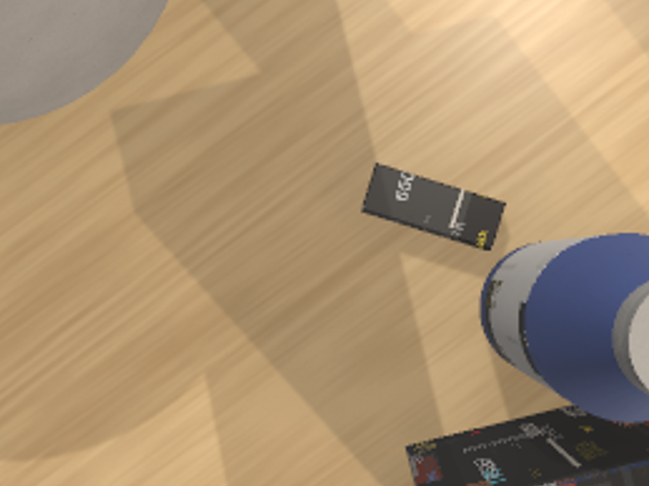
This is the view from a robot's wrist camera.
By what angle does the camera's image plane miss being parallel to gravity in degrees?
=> 88
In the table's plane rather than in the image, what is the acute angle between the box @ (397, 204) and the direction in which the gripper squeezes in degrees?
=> 17
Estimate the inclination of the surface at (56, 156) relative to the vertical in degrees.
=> 90
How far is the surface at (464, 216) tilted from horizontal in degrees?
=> 0
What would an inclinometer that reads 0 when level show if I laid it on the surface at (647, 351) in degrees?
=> 0
